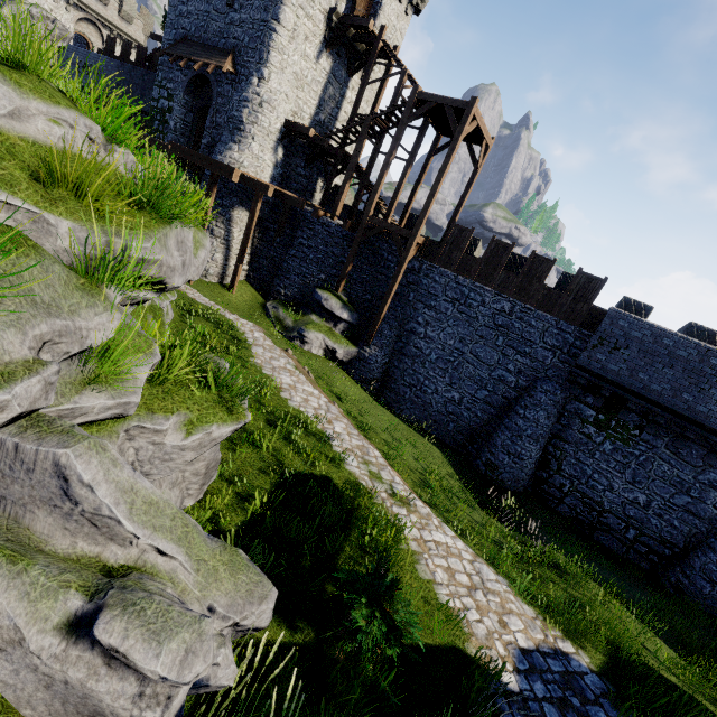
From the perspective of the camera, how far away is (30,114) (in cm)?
410

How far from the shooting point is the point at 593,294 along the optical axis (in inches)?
587

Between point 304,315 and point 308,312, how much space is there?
316 millimetres

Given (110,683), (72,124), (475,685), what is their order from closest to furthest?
(110,683) < (72,124) < (475,685)

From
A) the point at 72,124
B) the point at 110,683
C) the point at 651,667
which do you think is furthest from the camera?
the point at 651,667

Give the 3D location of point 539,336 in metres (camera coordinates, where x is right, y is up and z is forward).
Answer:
(8.12, 0.98, 16.09)

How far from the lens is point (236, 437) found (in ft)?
27.6

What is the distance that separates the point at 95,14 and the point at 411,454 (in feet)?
153

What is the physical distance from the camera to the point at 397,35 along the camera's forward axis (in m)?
23.5

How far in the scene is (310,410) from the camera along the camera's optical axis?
35.8ft

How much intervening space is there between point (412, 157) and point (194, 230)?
50.9 ft

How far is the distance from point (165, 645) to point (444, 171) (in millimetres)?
18196

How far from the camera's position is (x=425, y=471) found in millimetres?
13164

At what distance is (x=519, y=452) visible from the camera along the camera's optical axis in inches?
615

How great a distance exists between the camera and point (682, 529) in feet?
46.3

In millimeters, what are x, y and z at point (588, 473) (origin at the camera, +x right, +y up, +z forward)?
(10009, -4992, 15586)

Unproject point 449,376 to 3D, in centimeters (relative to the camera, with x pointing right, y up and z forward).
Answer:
(466, -94, 1831)

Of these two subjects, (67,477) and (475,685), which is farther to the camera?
(475,685)

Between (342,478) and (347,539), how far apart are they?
214 centimetres

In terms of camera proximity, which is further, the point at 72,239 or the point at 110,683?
the point at 72,239

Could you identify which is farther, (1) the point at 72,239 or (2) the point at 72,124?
(2) the point at 72,124

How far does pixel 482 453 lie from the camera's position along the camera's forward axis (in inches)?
660

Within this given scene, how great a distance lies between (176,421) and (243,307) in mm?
15652
